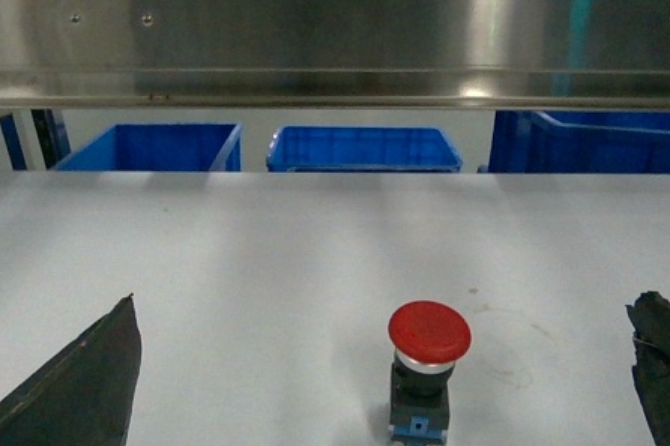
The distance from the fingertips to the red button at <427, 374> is 19.5cm.
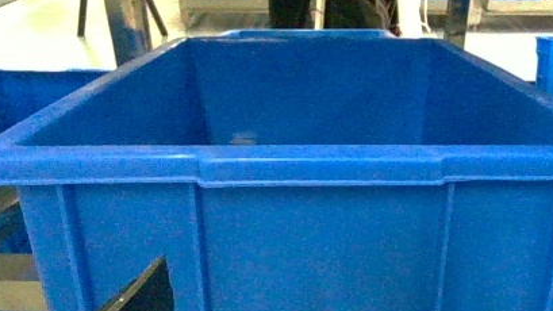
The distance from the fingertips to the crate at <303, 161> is 17.2cm.
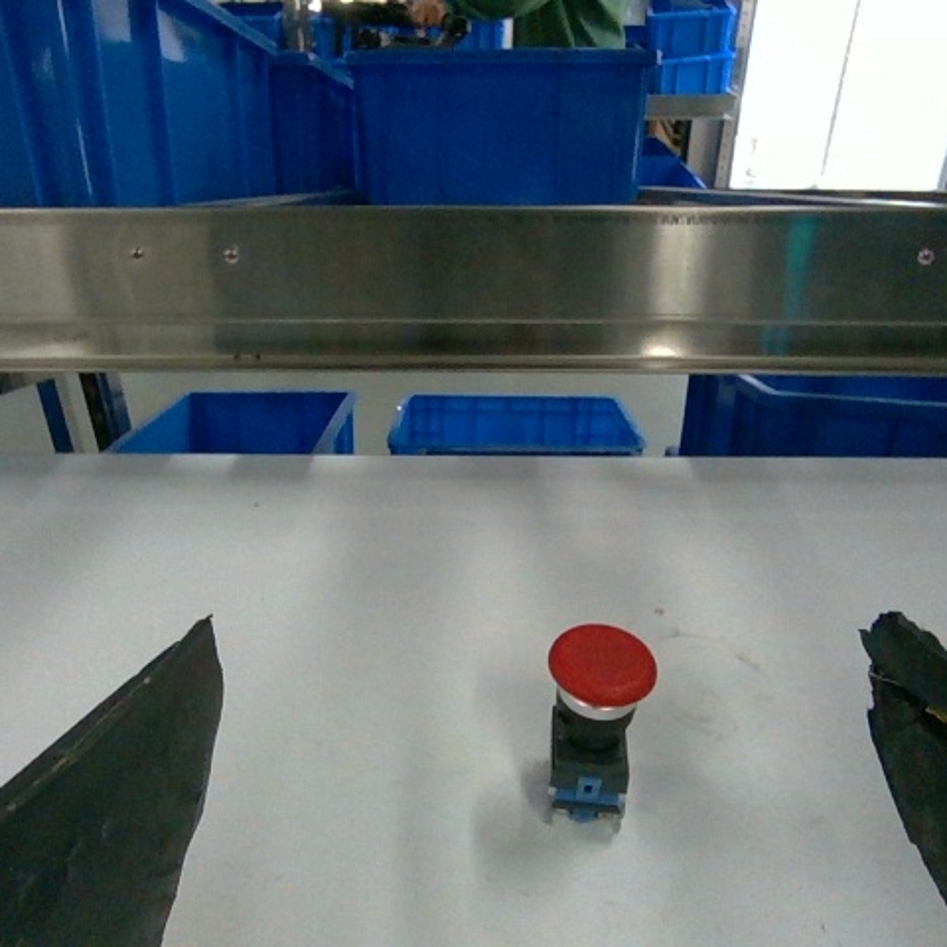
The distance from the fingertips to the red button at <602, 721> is 19.5cm.
